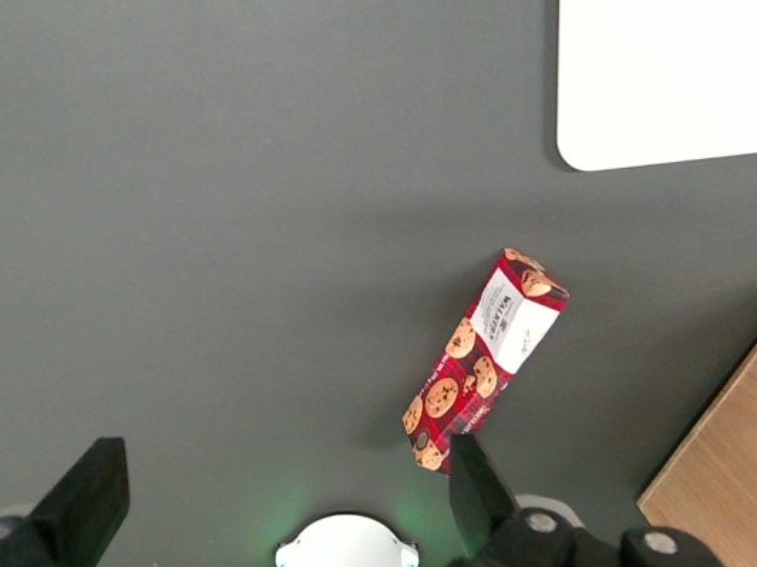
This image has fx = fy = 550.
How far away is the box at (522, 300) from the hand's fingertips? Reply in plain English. Close to 0.406 metres.
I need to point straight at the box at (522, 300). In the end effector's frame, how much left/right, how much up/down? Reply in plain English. It's 0.200 metres to the right and 0.043 metres down in the gripper's frame.
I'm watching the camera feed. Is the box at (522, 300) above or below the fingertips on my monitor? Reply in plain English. In the 2D image, the box at (522, 300) is above the fingertips.
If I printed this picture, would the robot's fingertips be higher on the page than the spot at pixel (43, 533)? Yes.
